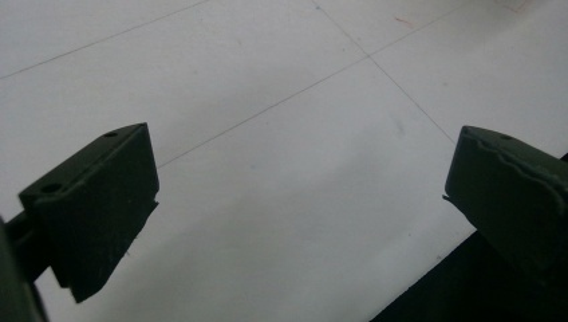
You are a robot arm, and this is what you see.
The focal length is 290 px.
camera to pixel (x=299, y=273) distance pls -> That's 0.121 m.
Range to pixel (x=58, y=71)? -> The depth is 0.156 m.
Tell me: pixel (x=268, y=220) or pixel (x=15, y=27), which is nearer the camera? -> The closer one is pixel (x=268, y=220).
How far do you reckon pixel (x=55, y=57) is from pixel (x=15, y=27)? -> About 0.034 m apart.
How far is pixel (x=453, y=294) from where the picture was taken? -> That's 0.122 m.
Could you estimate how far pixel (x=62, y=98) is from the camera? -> Looks like 0.149 m.
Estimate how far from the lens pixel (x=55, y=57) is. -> Close to 0.160 m.
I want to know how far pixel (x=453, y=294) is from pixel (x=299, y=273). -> Close to 0.066 m.
